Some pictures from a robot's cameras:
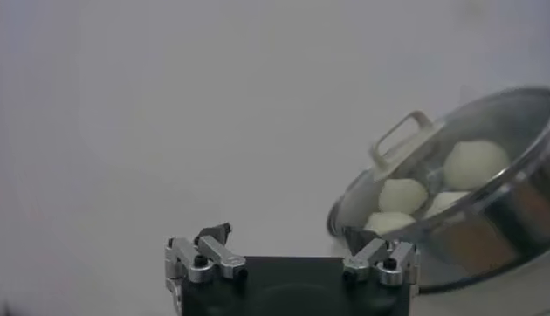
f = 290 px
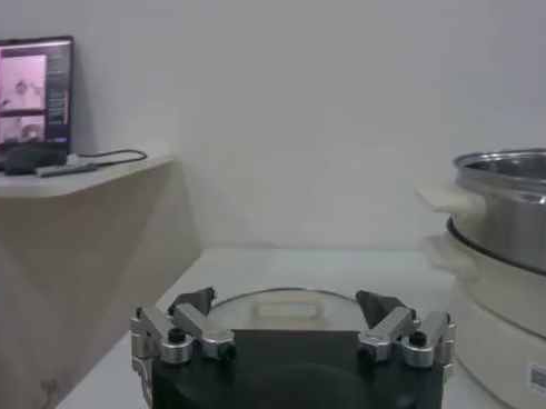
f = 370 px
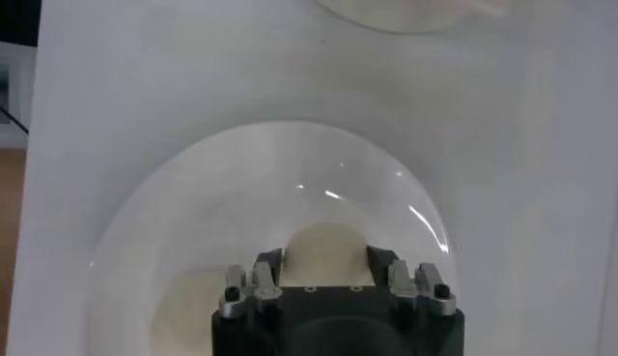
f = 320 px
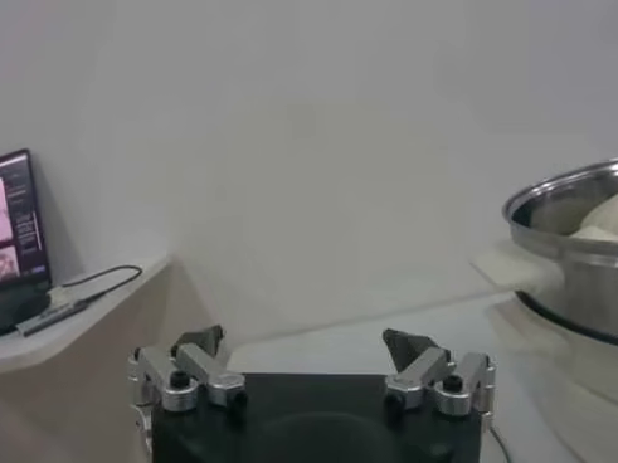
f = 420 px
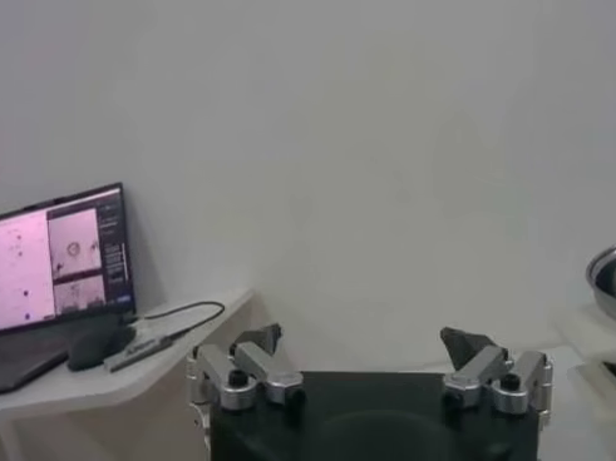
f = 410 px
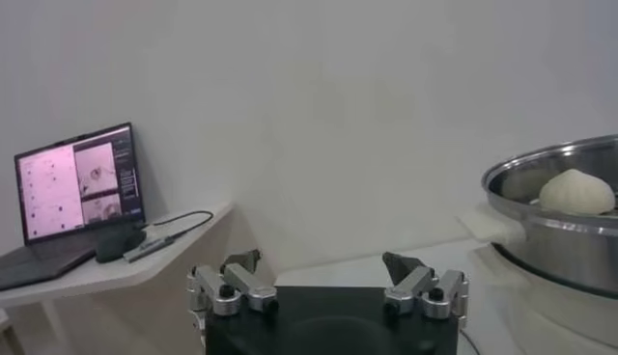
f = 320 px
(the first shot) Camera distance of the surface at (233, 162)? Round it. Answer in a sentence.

The surface at (233, 162) sits 72 centimeters from the camera.

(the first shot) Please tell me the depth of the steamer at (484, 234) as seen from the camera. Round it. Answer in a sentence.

From the lens, the steamer at (484, 234) is about 28 centimeters away.

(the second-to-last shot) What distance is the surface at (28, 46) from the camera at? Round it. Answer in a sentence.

Measured from the camera, the surface at (28, 46) is 86 centimeters away.

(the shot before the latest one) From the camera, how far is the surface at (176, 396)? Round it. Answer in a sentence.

Looking through the camera, the surface at (176, 396) is about 88 centimeters away.

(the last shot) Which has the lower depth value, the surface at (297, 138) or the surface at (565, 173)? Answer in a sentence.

Of the surface at (297, 138) and the surface at (565, 173), the camera is closer to the surface at (565, 173).

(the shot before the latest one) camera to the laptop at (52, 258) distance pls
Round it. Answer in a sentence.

The laptop at (52, 258) appears at a camera distance of 85 centimeters.

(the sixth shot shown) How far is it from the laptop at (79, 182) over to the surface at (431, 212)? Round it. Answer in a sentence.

The straight-line distance between the laptop at (79, 182) and the surface at (431, 212) is 87 centimeters.

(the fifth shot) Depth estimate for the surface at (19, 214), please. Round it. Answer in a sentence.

The camera is separated from the surface at (19, 214) by 88 centimeters.

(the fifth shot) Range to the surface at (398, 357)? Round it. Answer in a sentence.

The scene depth at the surface at (398, 357) is 74 centimeters.

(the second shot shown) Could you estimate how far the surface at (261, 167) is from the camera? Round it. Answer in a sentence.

The range from the camera to the surface at (261, 167) is 76 centimeters.

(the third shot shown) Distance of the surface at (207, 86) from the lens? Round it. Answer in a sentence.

The surface at (207, 86) has a depth from the camera of 26 centimeters.

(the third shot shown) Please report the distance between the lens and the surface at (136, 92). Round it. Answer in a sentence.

Measured from the camera, the surface at (136, 92) is 25 centimeters away.

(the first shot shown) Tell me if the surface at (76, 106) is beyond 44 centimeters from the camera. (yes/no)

yes

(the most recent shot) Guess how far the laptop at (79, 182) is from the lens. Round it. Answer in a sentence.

The laptop at (79, 182) sits 80 centimeters from the camera.

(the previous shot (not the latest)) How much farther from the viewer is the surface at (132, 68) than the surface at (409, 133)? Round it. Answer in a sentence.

Along the optical axis, the surface at (132, 68) lies beyond the surface at (409, 133) by 12 centimeters.

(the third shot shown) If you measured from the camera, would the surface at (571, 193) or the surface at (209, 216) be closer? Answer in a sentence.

Comparing the surface at (571, 193) and the surface at (209, 216), the smaller distance from the camera belongs to the surface at (209, 216).

